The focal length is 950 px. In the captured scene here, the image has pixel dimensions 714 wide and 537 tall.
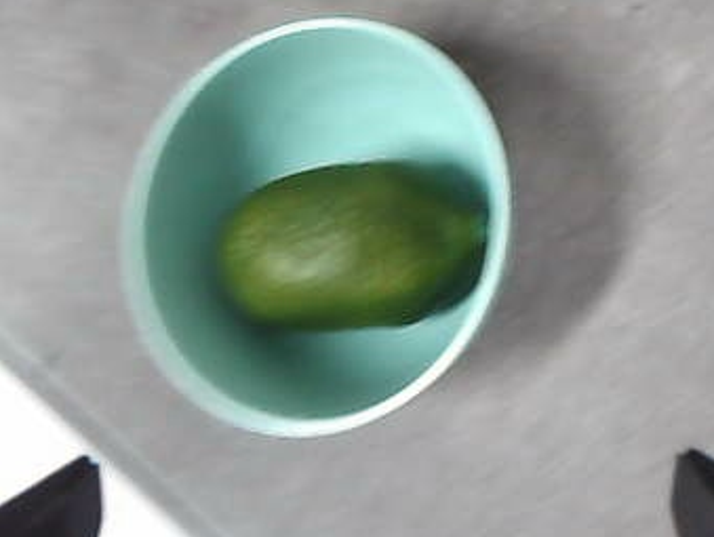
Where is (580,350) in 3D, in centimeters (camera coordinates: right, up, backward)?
(7.0, -2.6, -29.6)

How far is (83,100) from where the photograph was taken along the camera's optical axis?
0.39 m

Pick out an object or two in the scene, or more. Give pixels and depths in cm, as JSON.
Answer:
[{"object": "avocado", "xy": [346, 243], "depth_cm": 28.1}, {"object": "bowl", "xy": [308, 78], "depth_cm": 30.5}]

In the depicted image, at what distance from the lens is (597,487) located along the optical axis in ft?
0.95

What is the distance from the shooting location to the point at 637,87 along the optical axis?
29.9cm

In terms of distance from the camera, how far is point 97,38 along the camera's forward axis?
0.39 meters

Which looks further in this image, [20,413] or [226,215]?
[20,413]

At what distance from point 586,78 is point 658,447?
0.12 m

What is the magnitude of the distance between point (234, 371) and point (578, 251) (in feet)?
0.38

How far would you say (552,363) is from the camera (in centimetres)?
29.9

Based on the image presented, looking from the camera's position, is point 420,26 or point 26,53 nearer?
point 420,26

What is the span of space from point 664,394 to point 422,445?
0.08 meters

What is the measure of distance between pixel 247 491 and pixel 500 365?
0.335 ft

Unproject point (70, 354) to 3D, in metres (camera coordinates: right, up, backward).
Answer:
(-0.111, -0.034, -0.374)

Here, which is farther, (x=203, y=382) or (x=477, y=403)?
(x=477, y=403)

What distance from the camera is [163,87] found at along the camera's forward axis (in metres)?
0.37

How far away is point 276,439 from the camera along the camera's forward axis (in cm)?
33.5

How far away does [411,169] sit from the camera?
0.30m
